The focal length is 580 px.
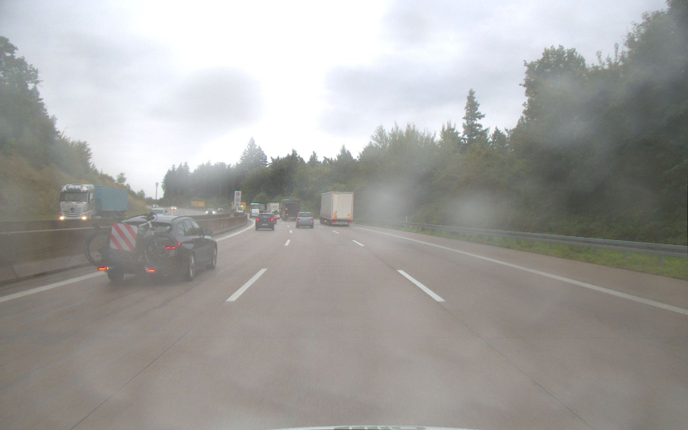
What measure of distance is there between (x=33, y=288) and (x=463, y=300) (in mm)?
7291

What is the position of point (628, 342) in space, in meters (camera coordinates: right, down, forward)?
(3.38, 1.51, 7.00)

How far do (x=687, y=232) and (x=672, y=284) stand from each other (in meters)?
10.2

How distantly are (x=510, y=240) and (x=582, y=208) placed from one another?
232 inches

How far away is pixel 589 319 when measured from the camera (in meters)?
8.59

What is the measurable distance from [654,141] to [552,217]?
401 inches

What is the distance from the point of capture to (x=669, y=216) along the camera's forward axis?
2323cm

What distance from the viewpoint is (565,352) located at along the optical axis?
6.46 meters

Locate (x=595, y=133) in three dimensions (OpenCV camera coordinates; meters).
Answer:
(11.58, -3.52, 27.25)

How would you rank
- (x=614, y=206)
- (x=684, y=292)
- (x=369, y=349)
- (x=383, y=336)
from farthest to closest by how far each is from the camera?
1. (x=614, y=206)
2. (x=684, y=292)
3. (x=383, y=336)
4. (x=369, y=349)

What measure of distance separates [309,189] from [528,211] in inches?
1333

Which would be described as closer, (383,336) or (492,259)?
(383,336)

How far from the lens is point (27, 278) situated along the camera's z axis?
9.54 metres

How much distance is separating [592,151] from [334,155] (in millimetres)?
39896

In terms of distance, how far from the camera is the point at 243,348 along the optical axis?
6.50m

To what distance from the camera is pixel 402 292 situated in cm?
1148

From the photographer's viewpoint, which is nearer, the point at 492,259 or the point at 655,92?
the point at 492,259

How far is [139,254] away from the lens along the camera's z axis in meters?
10.2

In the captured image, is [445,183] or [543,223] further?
[445,183]

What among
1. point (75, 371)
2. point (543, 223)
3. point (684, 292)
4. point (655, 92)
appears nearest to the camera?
point (75, 371)

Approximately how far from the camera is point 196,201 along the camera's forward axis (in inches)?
417

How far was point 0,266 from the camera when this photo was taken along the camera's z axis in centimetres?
942

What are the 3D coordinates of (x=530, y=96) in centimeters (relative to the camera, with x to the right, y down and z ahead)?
(1090, -660, 3484)
